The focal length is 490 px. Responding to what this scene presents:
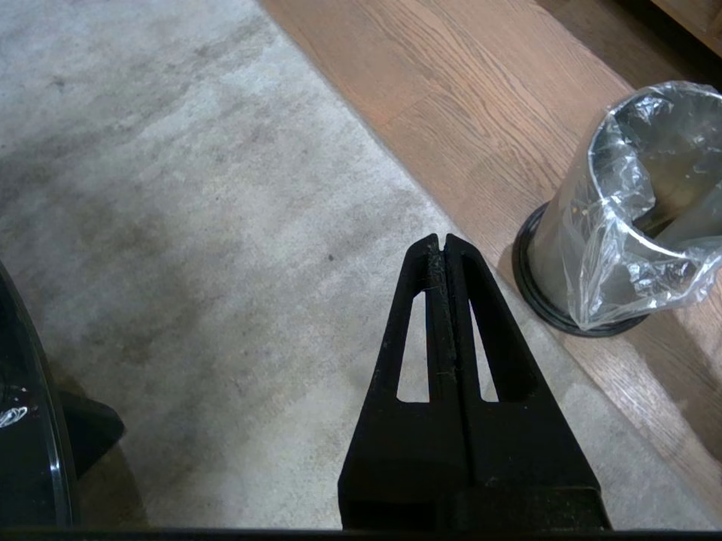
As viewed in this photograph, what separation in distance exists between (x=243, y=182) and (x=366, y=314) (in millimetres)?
313

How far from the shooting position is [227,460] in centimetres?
69.4

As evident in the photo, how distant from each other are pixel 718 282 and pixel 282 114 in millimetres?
773

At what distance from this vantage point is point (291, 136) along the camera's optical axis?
86.9 centimetres

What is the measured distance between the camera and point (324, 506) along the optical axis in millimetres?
663

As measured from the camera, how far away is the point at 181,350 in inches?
29.67

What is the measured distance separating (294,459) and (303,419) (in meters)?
0.055

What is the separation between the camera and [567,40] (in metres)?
0.895

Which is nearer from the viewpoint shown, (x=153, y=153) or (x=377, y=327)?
(x=377, y=327)

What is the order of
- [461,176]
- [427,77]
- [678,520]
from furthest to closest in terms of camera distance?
[427,77] > [461,176] > [678,520]

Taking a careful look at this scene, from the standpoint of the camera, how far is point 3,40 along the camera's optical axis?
100.2cm

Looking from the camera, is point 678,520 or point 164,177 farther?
point 164,177

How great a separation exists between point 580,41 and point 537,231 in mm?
458

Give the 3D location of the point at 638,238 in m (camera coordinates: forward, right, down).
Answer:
(0.425, 0.252, -0.029)

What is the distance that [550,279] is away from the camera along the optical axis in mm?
649

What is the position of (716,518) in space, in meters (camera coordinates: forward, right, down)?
(0.610, 0.478, 0.334)

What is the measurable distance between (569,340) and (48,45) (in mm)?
1091

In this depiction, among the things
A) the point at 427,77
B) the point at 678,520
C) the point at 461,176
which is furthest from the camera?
the point at 427,77

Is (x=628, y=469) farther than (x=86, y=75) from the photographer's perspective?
No

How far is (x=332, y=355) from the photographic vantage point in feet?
2.391

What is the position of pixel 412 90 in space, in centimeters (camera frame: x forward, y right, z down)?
(88.8, 9.4, -32.6)

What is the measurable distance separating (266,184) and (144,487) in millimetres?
489

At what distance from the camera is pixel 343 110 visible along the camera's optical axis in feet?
2.887
